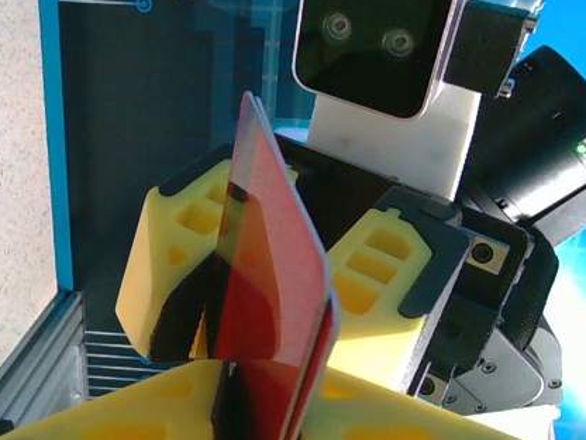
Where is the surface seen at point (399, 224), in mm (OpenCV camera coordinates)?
(27, 1, 141)

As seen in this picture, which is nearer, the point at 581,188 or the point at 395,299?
the point at 395,299

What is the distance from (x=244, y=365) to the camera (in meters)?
0.085

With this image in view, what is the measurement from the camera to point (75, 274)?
70.7cm

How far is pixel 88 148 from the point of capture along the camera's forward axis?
649 millimetres

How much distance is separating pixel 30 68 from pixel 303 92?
296mm

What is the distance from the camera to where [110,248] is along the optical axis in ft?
2.291

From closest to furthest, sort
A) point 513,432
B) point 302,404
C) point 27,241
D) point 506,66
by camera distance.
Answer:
point 302,404
point 506,66
point 513,432
point 27,241

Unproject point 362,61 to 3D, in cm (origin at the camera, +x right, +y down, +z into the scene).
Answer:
(2.0, -4.6, 15.7)

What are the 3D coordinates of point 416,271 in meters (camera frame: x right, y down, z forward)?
(0.028, 0.011, 0.128)

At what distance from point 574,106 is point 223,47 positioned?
0.467m

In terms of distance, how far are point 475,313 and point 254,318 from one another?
0.100 metres

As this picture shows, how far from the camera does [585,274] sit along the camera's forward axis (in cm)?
72.4

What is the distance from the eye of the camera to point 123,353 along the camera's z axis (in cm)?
75.1

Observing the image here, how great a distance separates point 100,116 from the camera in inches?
25.00

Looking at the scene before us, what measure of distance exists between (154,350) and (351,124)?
0.103 meters

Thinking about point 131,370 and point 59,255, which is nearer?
point 59,255

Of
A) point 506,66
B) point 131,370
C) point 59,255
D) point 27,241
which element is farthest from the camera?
point 131,370

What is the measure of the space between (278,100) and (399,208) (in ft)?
1.667

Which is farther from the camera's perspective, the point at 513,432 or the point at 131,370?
the point at 131,370

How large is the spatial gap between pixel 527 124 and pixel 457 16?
0.089 meters

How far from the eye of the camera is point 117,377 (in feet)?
2.509

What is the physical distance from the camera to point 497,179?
0.222m
